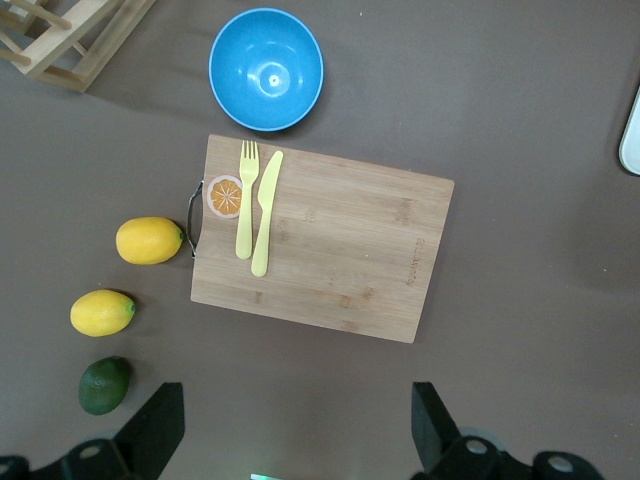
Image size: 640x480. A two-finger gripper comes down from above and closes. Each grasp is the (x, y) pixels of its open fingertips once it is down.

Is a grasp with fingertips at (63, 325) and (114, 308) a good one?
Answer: No

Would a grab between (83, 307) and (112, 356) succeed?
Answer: No

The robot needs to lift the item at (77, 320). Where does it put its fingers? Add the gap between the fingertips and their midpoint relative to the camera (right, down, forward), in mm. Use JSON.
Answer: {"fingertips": [[86, 285], [125, 335]], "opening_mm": 89, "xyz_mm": [-308, 94, 545]}

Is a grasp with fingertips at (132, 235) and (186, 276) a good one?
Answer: No

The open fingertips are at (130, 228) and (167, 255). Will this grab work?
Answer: No

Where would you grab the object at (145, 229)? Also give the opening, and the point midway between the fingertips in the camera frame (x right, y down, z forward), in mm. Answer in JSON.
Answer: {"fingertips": [[137, 209], [167, 267]], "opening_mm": 87, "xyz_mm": [-230, -7, 521]}

